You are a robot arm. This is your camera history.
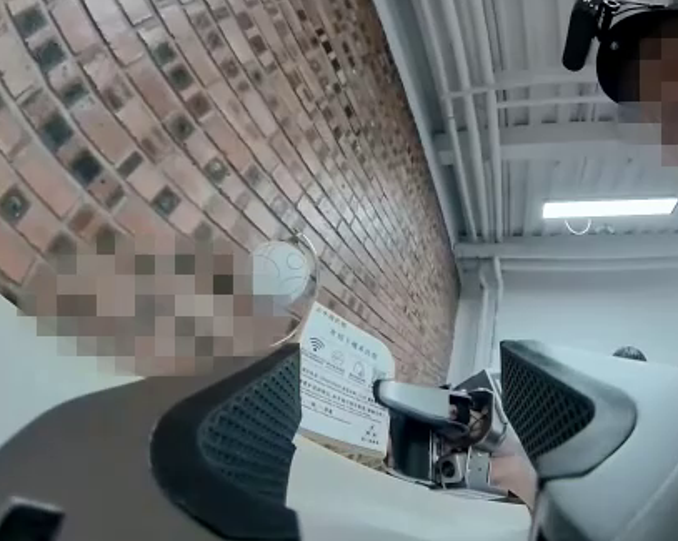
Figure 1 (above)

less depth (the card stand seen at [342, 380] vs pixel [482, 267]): the card stand seen at [342, 380]
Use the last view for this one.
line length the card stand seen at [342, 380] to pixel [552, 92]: 88.2 inches
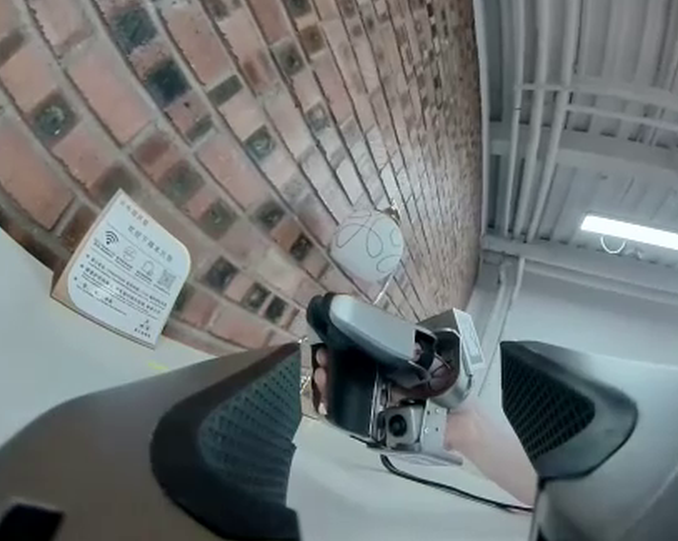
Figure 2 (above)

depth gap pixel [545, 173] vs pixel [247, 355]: 52.1 inches
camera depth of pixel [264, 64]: 11.6 inches
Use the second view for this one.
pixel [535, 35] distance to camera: 27.7 inches
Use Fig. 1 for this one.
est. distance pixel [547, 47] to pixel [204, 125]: 83.0 inches
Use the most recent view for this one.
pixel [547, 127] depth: 45.6 inches
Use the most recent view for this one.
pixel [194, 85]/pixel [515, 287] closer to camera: pixel [194, 85]
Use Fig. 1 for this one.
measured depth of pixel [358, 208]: 38.2 inches
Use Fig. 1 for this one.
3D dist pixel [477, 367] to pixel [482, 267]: 44.1 inches
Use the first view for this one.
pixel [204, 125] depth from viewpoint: 18.2 inches
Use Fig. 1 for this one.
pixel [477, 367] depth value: 95.5 inches
